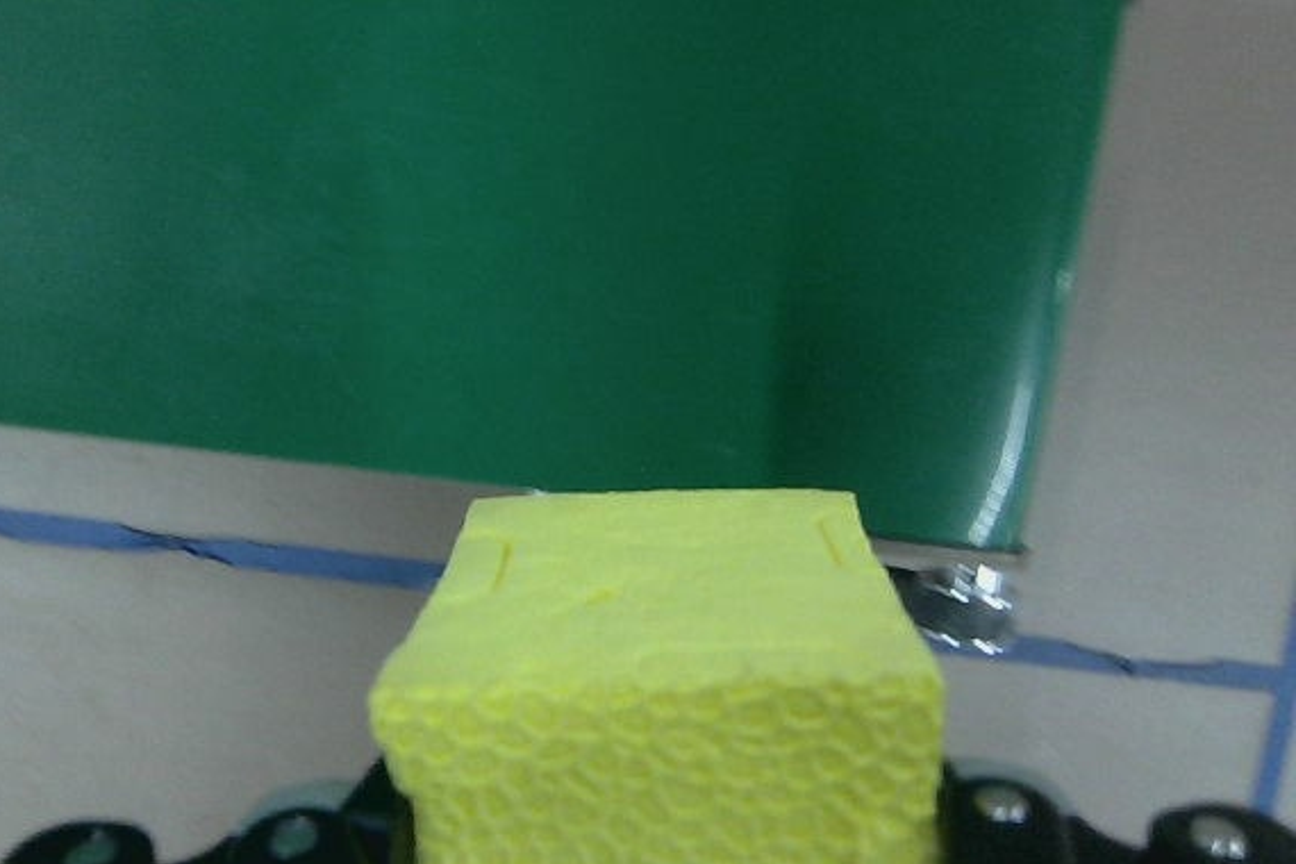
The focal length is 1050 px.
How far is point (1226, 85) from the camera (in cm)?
34.7
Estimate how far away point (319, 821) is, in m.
0.11
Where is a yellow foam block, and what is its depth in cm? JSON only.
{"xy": [642, 678], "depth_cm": 12.0}
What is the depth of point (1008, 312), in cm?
27.1
